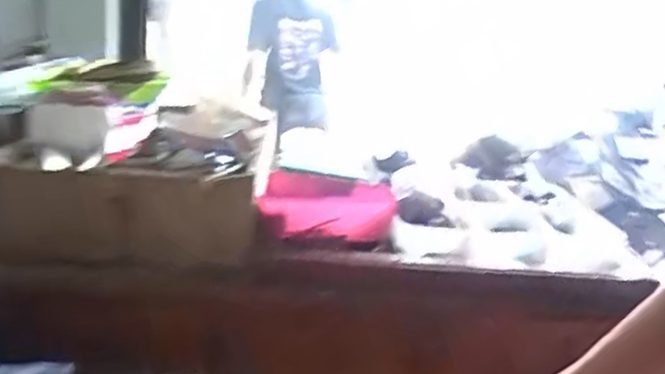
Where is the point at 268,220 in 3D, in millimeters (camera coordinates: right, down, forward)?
(-73, 38, 767)

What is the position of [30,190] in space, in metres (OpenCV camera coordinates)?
(-0.314, 0.003, 0.707)

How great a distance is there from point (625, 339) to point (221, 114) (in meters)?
0.749

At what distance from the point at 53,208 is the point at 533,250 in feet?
1.792

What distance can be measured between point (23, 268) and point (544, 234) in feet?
1.987

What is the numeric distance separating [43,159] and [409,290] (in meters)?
0.502

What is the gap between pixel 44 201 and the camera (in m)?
0.718

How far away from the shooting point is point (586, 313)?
2.675 ft

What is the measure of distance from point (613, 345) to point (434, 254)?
331 millimetres

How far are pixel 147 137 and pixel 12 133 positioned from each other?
6.98 inches

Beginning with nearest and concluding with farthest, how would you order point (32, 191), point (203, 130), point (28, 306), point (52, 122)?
1. point (32, 191)
2. point (28, 306)
3. point (52, 122)
4. point (203, 130)

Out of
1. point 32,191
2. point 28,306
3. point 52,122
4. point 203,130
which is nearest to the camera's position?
point 32,191

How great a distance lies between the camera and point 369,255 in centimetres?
77.3

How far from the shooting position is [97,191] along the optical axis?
0.728m

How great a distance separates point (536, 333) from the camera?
0.816 meters

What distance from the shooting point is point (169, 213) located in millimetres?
761

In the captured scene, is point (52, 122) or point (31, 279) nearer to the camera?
point (31, 279)

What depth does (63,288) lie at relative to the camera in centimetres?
77.3

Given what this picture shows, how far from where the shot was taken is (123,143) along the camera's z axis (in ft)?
3.130

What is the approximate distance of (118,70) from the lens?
0.877 meters

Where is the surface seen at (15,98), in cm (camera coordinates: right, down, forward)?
(-48.3, -13.5, 103.3)

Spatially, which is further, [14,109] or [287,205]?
[14,109]
